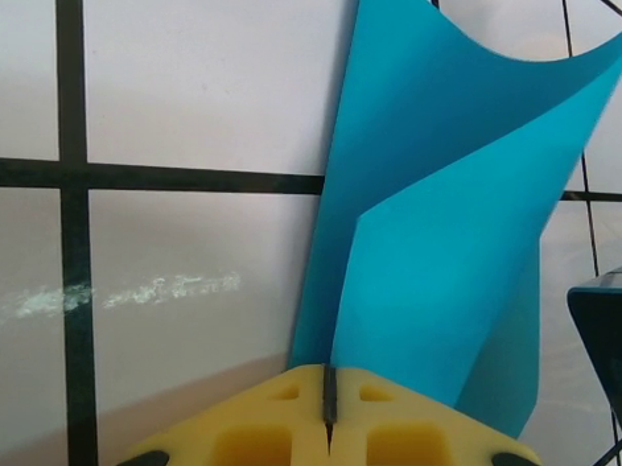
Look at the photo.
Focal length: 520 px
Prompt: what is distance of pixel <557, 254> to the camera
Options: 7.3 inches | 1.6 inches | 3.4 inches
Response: 7.3 inches

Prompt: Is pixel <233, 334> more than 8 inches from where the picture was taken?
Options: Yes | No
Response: No

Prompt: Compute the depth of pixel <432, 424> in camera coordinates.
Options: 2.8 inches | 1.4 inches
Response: 2.8 inches

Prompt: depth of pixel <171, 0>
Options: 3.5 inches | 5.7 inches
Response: 3.5 inches

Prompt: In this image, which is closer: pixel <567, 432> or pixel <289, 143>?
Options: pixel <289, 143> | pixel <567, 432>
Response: pixel <289, 143>

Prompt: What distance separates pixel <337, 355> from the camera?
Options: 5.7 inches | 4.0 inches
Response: 4.0 inches

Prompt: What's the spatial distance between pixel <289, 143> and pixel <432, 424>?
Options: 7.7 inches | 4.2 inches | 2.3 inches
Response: 2.3 inches

